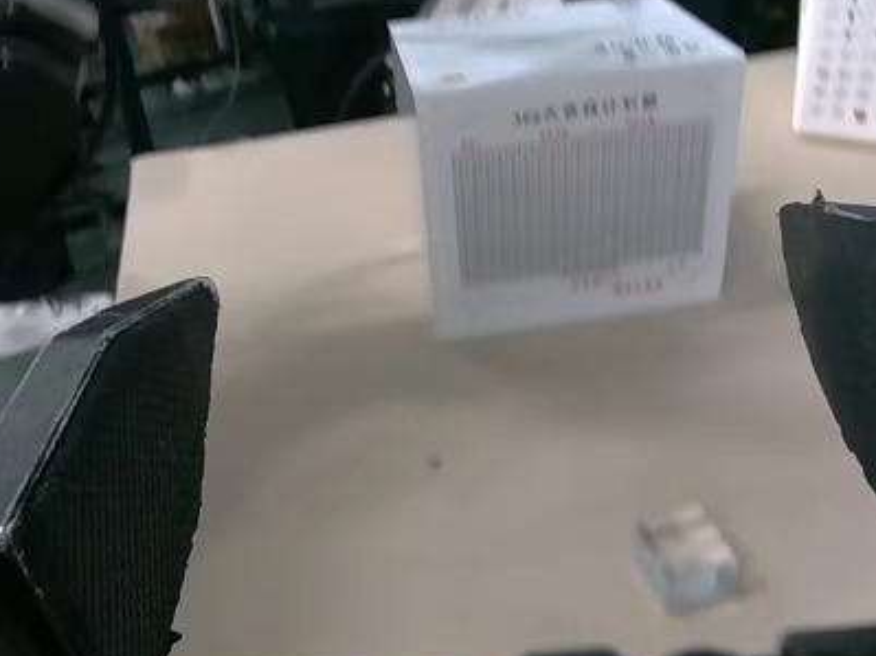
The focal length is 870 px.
The box located at column 578, row 121 is how far from the camera? A rough figure will do. Reply in plain English.
Roughly 0.41 m.

Before I do anything, I need to know how wide the box located at column 578, row 121 is. A rough figure will do. Reply in plain English.
Best guess: 0.15 m.

